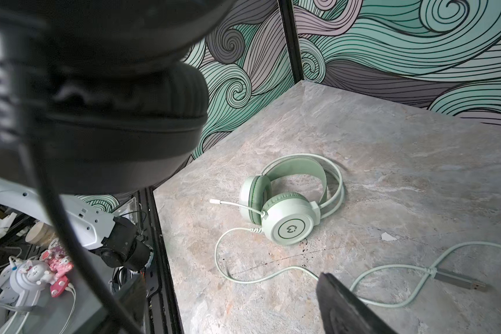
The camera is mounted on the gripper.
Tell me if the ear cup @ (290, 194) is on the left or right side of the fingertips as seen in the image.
right
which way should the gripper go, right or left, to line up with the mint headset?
right
